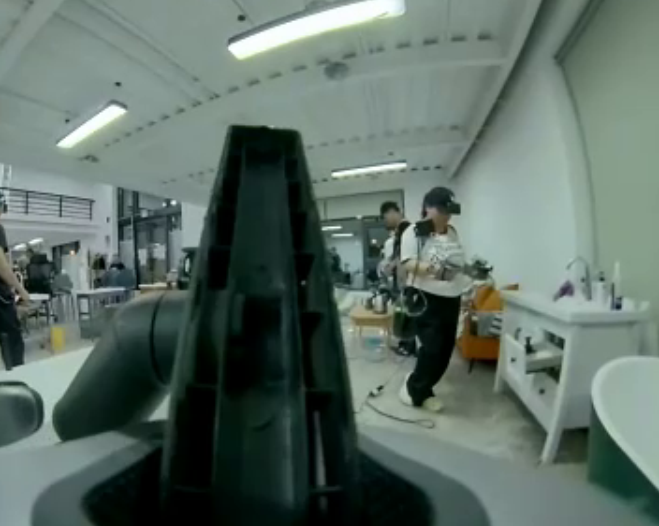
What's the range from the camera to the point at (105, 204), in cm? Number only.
411.9

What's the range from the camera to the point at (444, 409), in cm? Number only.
185.4

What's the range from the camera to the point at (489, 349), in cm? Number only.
245.0

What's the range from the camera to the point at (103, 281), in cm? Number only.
395.3

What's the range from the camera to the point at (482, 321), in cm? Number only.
240.7

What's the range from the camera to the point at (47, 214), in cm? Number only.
343.4

